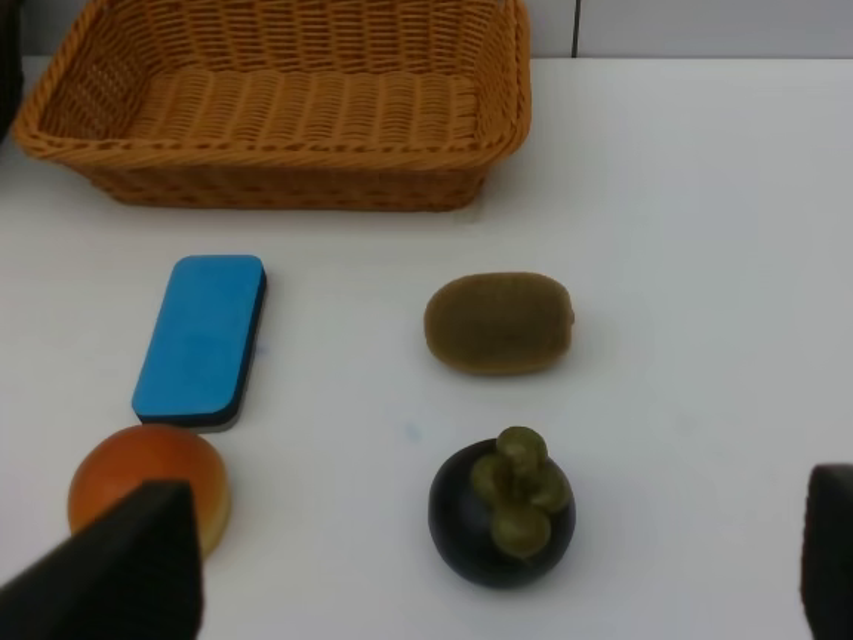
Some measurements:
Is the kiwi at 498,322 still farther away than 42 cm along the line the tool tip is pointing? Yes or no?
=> No
